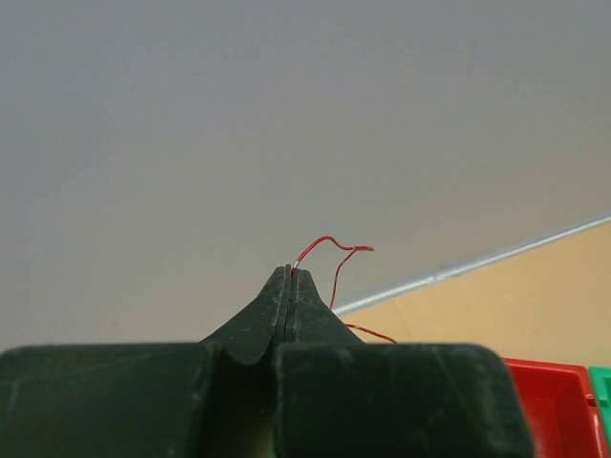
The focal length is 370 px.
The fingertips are 359 mm off the table.
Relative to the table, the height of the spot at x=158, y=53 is 393 mm.
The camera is 480 mm above the table.
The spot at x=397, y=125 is 276 mm above the table.
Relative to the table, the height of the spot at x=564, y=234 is 0 mm.
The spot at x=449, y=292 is 0 mm above the table.
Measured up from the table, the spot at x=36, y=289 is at 222 mm.
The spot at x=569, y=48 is 297 mm above the table.
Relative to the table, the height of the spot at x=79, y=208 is 298 mm.
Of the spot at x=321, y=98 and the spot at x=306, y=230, the spot at x=321, y=98 is higher.
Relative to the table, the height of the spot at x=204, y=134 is 326 mm.
